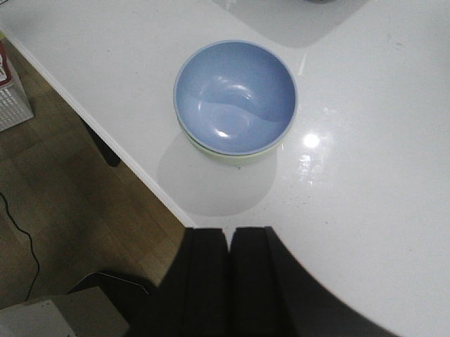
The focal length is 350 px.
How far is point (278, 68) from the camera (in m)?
0.392
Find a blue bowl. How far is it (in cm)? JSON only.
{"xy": [235, 100], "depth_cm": 43.5}
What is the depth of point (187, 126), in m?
0.388
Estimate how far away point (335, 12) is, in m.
0.539
